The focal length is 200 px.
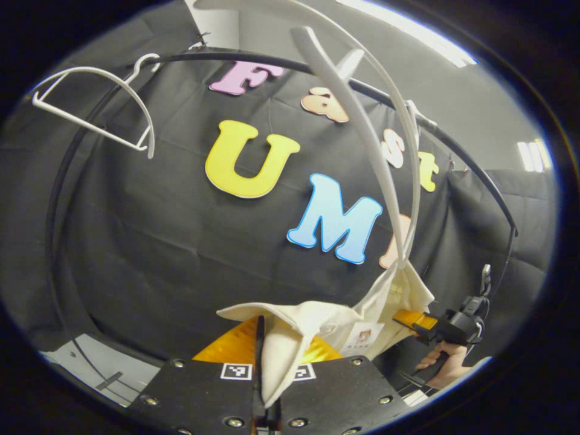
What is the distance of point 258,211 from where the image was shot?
1.241 ft

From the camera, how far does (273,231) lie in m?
0.39

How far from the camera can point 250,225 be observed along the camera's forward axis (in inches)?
14.77

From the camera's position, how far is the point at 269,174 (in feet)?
1.25
